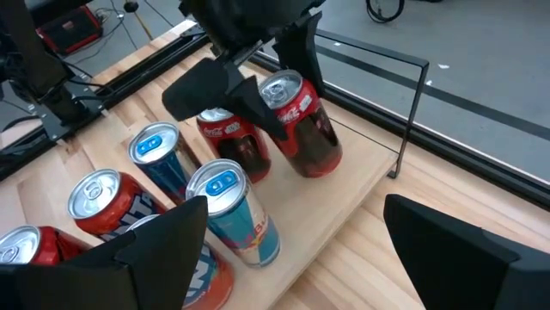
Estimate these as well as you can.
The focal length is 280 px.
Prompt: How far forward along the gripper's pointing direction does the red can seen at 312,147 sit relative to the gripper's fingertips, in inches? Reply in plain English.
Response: The remaining forward travel before the fingers are even with the red can seen at 312,147 is 7.3 in.

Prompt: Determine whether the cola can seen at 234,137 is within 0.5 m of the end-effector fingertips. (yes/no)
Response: Yes.

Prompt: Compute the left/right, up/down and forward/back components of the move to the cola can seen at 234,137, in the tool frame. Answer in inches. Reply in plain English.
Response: The fingertips will meet the cola can seen at 234,137 after a gripper-frame move of 2.0 in left, 1.1 in down and 7.5 in forward.

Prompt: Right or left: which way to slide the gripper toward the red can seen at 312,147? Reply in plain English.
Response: For alignment with the red can seen at 312,147, the direction of travel is right.

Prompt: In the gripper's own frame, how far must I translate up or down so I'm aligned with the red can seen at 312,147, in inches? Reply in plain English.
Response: In the gripper's own frame, the vertical correction needed to align with the red can seen at 312,147 is 1.5 in down.

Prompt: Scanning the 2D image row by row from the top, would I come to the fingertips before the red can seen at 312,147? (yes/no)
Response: No.

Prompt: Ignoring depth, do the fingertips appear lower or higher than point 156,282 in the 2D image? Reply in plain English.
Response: The fingertips are higher in the 2D image.

